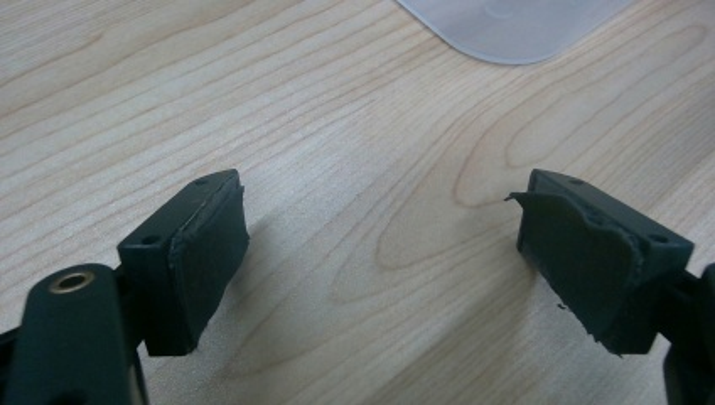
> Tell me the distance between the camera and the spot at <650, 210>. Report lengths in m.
The camera is 0.112 m from the spot at <650, 210>.
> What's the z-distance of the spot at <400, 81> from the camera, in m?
0.130 m.
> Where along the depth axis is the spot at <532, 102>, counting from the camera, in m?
Depth: 0.127 m.
